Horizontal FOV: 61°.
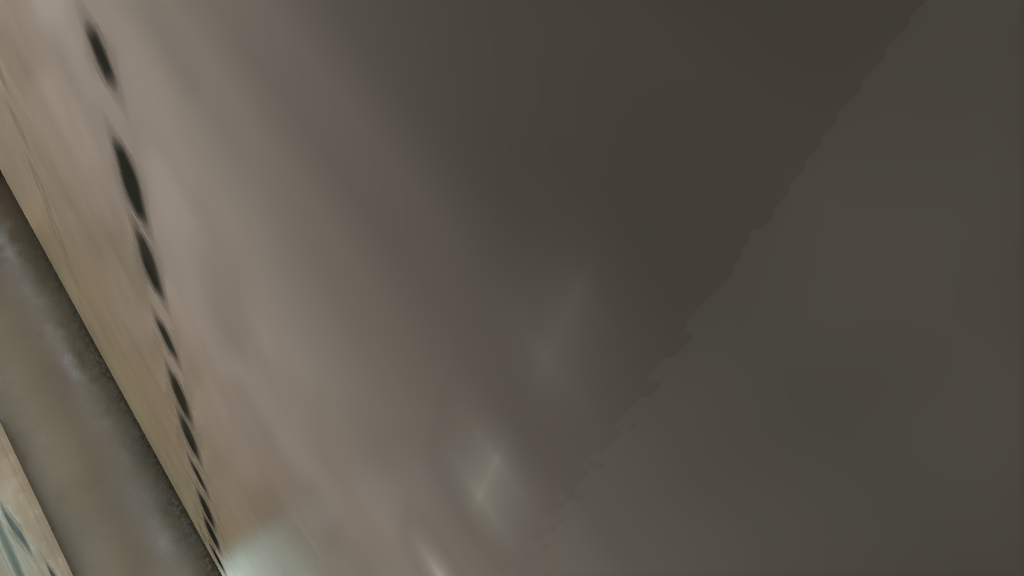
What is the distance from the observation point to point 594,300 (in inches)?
6.24

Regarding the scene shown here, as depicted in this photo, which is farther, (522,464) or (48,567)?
(48,567)

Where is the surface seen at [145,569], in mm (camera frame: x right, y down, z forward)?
(-470, 361, 1108)

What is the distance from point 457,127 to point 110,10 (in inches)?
10.38

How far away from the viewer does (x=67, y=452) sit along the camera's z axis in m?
1.170

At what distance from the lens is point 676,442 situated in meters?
0.156

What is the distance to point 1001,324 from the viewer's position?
95 millimetres

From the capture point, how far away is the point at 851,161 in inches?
4.03

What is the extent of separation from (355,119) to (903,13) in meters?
0.145

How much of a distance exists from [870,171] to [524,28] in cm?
6.4

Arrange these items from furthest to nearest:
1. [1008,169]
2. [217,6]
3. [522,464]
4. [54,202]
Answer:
[54,202] → [217,6] → [522,464] → [1008,169]

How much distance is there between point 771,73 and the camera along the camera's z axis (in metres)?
0.106

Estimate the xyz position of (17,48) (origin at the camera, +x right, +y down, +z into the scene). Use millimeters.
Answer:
(-369, -179, 646)

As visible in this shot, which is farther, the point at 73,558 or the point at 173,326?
the point at 73,558

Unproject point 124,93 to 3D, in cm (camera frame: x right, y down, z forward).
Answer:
(-18.4, -9.2, 41.0)

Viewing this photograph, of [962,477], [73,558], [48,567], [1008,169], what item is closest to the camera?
[1008,169]

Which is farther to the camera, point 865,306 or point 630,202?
point 630,202

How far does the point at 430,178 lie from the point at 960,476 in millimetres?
121

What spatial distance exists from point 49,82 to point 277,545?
13.95 inches

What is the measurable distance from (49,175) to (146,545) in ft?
1.751

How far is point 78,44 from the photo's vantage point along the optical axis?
0.451 meters

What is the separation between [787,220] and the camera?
114mm

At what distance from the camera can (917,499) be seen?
115mm
